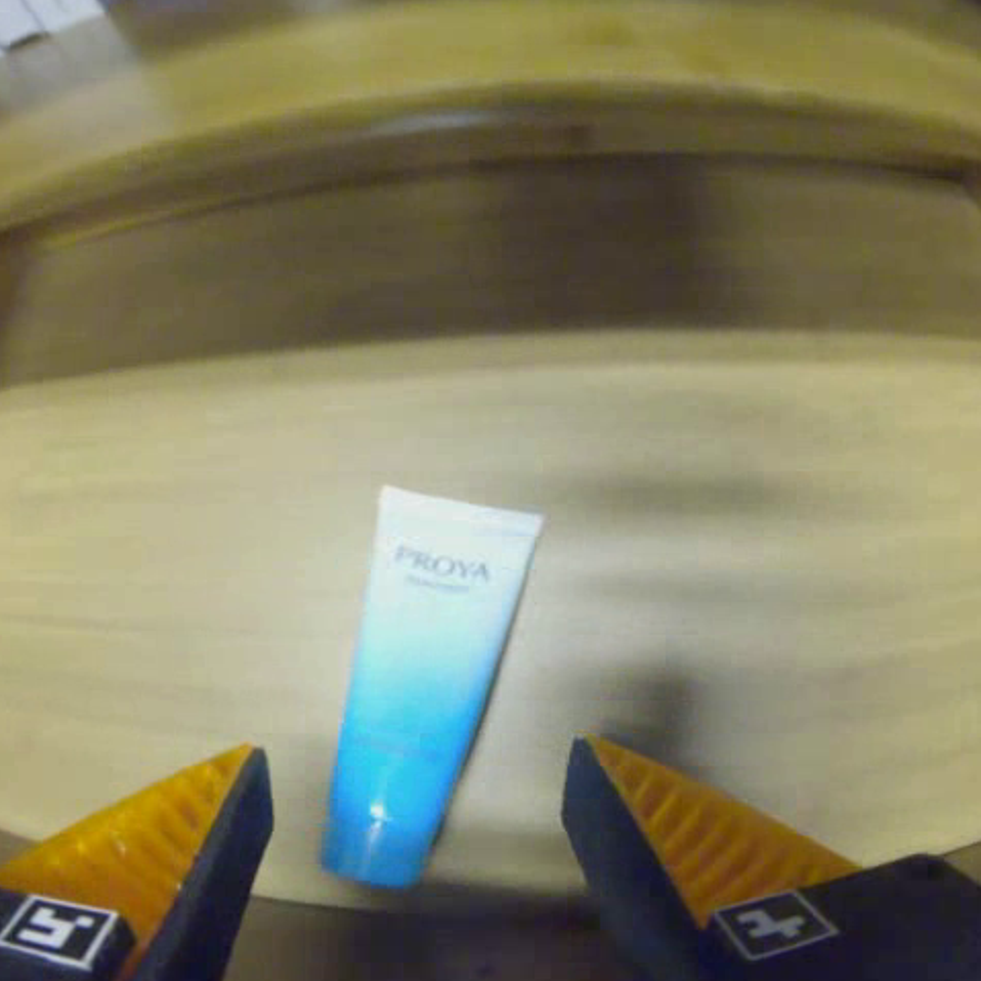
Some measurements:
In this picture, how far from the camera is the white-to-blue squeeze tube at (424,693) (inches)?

7.7 inches

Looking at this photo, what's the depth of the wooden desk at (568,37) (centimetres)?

11.4 centimetres

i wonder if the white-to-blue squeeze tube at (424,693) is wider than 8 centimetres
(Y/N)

N

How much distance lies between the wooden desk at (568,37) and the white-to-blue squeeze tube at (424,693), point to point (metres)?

0.211 metres

